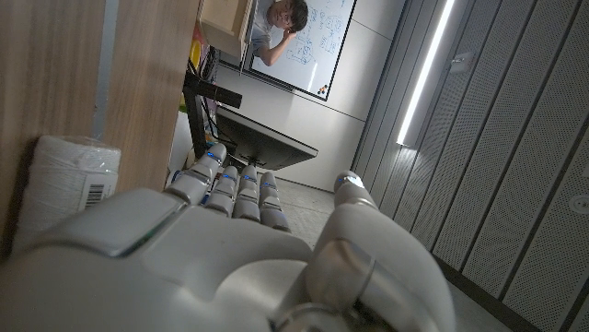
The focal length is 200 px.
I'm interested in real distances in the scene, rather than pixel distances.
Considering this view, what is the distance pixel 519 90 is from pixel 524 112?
13.5 centimetres

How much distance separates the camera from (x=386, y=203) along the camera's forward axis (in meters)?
1.856

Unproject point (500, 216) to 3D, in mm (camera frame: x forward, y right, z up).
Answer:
(1098, 1130, -225)

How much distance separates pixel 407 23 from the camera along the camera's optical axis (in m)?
2.125

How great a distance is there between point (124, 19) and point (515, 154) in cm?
164.4

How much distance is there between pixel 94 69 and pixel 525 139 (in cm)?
167.2

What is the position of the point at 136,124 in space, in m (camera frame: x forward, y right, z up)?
(0.296, -0.223, 0.062)

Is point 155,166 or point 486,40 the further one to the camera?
point 486,40

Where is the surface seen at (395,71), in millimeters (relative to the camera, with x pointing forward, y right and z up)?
(2134, 1096, 960)

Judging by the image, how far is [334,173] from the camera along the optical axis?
2.446 meters

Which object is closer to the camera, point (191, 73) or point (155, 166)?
point (155, 166)

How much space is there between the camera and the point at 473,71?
1399 millimetres

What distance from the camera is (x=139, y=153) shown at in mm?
324

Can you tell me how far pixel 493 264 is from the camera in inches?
42.43

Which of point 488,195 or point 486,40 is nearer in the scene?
point 488,195

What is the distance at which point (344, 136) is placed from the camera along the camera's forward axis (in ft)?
7.755

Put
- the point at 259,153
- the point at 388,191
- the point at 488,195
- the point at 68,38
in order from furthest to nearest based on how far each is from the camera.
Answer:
the point at 388,191 → the point at 488,195 → the point at 259,153 → the point at 68,38

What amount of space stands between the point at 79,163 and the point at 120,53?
0.138 metres

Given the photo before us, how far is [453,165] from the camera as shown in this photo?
1.386 meters

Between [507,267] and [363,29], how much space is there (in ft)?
7.208

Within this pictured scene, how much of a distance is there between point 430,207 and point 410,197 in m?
0.180

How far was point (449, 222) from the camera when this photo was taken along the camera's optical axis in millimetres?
1326

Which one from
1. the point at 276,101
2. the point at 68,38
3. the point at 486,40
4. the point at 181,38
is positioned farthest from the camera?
the point at 276,101
